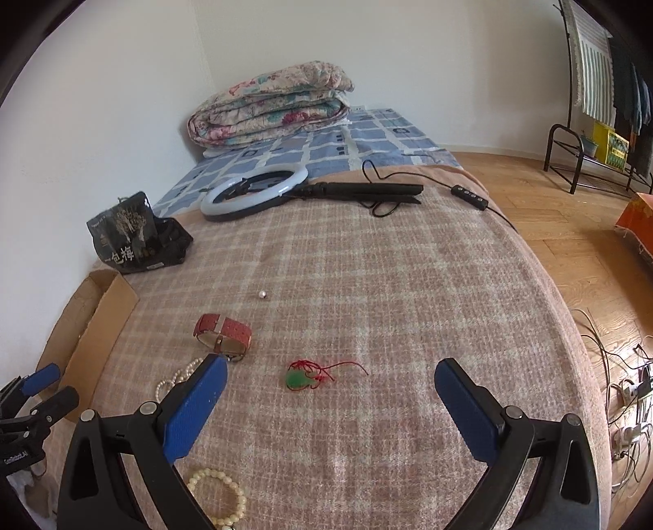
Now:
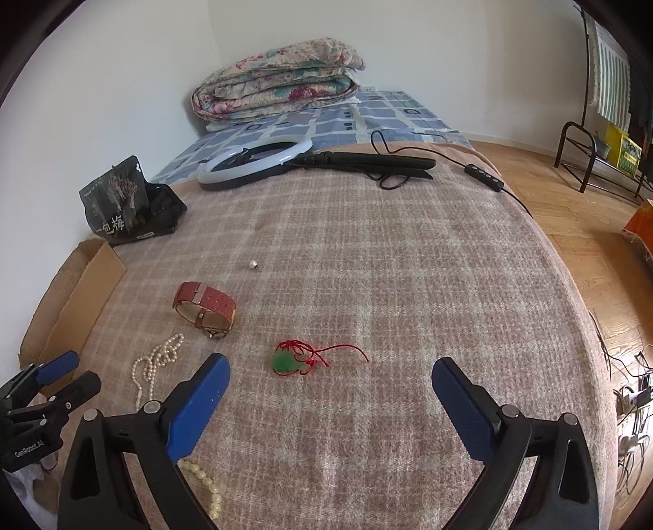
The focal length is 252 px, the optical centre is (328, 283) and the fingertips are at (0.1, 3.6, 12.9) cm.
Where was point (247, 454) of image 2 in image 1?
[268, 459]
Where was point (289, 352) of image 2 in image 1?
[300, 371]
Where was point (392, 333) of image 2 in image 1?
[387, 350]
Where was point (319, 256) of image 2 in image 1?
[321, 285]
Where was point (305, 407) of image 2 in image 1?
[317, 415]
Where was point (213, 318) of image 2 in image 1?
[231, 344]
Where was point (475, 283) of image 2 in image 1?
[460, 301]
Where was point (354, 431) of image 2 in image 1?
[358, 434]
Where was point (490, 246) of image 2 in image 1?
[473, 265]
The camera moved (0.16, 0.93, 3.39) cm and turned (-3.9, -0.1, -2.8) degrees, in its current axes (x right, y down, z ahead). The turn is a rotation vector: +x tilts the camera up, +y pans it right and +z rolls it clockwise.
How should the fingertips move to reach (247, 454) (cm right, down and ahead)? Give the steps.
Same point in image 1: (268, 459)
Lens distortion: too large to triangulate
Estimated depth ~ 14.2 cm
Right of the camera ~ -5.8 cm
Down from the camera ~ 12.2 cm
Offset = (right, down, depth) - fingertips = (-5.8, 12.2, 14.2) - (0.1, 3.6, 12.9) = (-5.9, 8.6, 1.3) cm
Would the fingertips close on that exact spot? no
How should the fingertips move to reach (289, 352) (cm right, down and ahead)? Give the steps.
Same point in image 1: (300, 371)
Lens distortion: small
Without the rotation = (300, 371) rotated by (3.9, 0.1, 2.8) degrees = (297, 351)
Parallax in x = 297 - 289 = 8 px, too small to triangulate
Estimated depth ~ 18.7 cm
Right of the camera ~ -3.0 cm
Down from the camera ~ 5.3 cm
Offset = (right, down, depth) - fingertips = (-3.0, 5.3, 18.7) - (0.1, 3.6, 12.9) = (-3.1, 1.7, 5.8) cm
Would the fingertips close on that exact spot? no
